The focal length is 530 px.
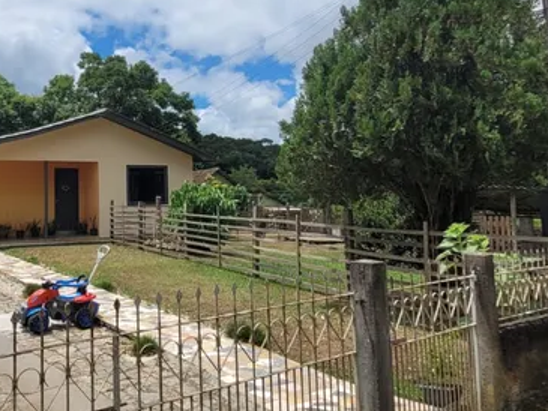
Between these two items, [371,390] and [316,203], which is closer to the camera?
[371,390]

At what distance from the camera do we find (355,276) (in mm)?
3729

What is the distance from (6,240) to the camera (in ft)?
51.4

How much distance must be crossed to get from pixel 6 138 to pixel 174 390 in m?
12.2

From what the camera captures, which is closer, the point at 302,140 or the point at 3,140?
the point at 302,140

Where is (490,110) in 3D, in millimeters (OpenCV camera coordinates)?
(2375, -1128, 6612)

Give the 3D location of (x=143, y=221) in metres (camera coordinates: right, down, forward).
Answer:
(-3.73, 0.42, 14.59)

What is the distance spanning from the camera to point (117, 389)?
2.67m

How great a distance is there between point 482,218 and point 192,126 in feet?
76.4

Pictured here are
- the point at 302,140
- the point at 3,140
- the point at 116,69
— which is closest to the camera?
the point at 302,140

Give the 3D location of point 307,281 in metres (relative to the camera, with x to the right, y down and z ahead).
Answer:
(0.44, 1.22, 9.30)

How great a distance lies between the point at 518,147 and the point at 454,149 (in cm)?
90

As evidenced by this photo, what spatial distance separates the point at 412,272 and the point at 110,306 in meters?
4.26

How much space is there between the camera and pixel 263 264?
10.5m

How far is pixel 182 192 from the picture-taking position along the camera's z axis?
13456 mm

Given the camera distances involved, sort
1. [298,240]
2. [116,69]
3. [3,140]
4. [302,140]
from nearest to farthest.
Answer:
1. [302,140]
2. [298,240]
3. [3,140]
4. [116,69]

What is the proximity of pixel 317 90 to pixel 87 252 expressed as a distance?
8.60m

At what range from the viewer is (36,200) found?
17235 millimetres

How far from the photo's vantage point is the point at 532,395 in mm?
5311

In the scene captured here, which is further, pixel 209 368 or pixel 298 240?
pixel 298 240

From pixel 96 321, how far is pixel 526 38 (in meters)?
6.76

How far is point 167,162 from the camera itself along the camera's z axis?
59.6 ft

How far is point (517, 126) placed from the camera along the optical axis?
6.65 m
